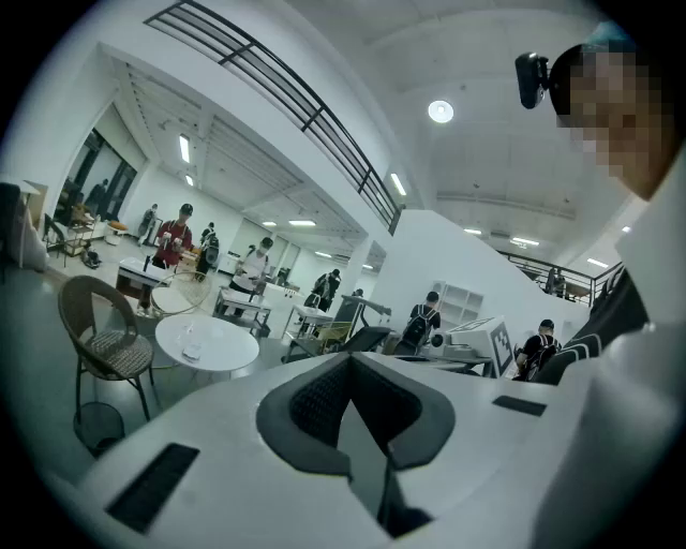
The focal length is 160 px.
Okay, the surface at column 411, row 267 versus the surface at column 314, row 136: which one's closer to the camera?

The surface at column 314, row 136

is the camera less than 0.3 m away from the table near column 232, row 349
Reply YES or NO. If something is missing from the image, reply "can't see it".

NO

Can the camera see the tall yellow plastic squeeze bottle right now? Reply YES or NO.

NO

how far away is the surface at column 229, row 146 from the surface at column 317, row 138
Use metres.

1.57 m

